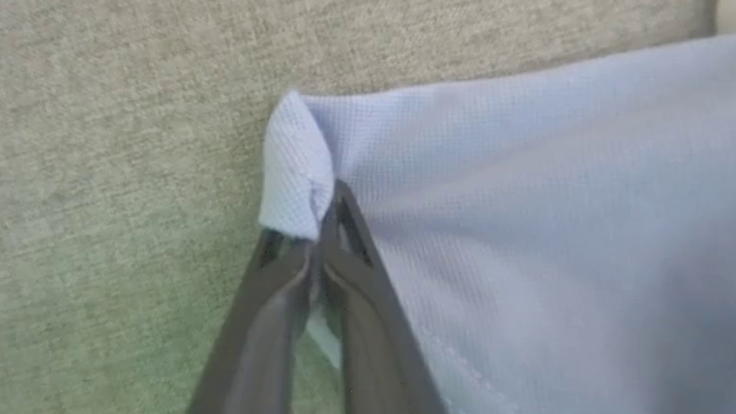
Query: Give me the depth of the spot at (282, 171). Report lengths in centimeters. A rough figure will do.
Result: approximately 9 centimeters
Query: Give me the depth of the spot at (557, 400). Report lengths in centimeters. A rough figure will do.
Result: approximately 13 centimeters
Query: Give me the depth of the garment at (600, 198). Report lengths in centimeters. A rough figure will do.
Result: approximately 12 centimeters
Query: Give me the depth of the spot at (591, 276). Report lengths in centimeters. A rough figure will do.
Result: approximately 13 centimeters
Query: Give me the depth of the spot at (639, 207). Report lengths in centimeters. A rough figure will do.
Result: approximately 12 centimeters
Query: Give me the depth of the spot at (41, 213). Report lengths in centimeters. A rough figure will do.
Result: approximately 10 centimeters
